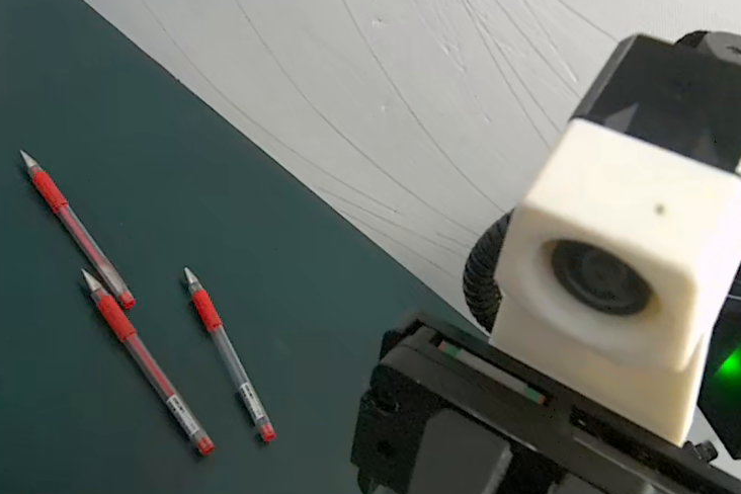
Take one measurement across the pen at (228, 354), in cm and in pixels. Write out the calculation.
Real span ≈ 13.2 cm
Endpoints: (185, 268), (271, 440)
Span in the image = √((271 − 185)² + (440 − 268)²) = 192 px
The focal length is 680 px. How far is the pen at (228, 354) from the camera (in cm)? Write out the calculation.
Depth = focal length × real span / span in the image = 680 × 13.2 / 192 = 46.8 cm
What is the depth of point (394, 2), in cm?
63.5
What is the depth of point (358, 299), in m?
0.58
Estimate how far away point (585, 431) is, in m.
0.17
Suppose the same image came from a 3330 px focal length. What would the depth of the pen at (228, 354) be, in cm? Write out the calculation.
Depth = focal length × real span / span in the image = 3330 × 13.2 / 192 = 228.9 cm
